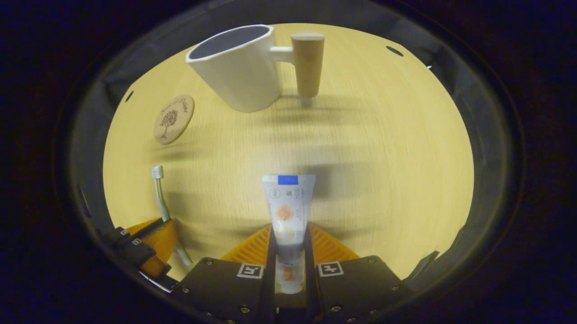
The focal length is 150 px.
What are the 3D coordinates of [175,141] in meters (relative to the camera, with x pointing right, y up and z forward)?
(-0.144, 0.051, 0.149)

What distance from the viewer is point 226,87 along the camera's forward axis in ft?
0.303

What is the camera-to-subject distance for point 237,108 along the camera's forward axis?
0.135m

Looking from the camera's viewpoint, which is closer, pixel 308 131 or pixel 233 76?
pixel 233 76

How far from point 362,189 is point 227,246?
6.27 inches

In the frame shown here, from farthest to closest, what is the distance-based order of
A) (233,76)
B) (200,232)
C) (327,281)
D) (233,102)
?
(200,232), (233,102), (233,76), (327,281)

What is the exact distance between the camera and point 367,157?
0.134m

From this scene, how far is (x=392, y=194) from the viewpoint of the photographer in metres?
0.130

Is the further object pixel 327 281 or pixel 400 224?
pixel 400 224

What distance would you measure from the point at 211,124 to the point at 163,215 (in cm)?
14.7

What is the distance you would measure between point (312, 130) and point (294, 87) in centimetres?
6.8

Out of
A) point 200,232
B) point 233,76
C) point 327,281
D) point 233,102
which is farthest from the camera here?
point 200,232

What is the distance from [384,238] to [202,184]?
0.712ft

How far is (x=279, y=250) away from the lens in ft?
0.376

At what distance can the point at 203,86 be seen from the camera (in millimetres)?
152

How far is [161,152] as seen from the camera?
0.494 feet

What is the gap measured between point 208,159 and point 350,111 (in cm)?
16.6

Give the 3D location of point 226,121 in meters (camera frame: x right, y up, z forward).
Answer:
(-0.065, 0.069, 0.145)

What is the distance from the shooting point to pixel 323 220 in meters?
0.134

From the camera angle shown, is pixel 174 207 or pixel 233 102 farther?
pixel 174 207

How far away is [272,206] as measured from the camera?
108mm

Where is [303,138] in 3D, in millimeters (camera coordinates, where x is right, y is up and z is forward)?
(17, 41, 139)

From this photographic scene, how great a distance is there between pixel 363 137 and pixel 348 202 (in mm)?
78
